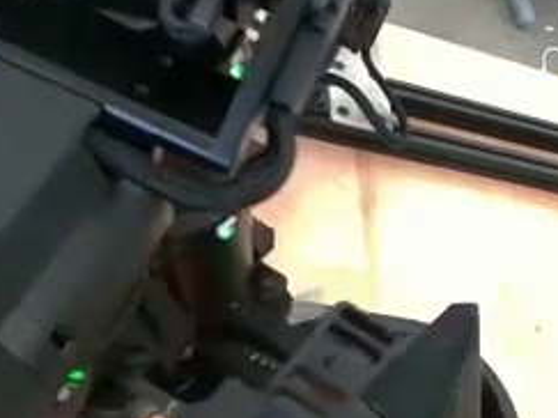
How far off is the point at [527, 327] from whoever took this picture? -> 0.490 meters.
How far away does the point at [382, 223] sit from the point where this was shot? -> 0.519 meters.
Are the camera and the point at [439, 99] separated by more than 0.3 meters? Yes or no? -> Yes.
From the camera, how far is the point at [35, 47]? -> 0.157 meters.
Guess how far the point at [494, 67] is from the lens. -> 0.693 meters.
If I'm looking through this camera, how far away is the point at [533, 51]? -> 2.436 meters.
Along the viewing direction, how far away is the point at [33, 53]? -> 0.156 meters.
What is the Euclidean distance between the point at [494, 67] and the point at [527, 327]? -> 0.301 meters.
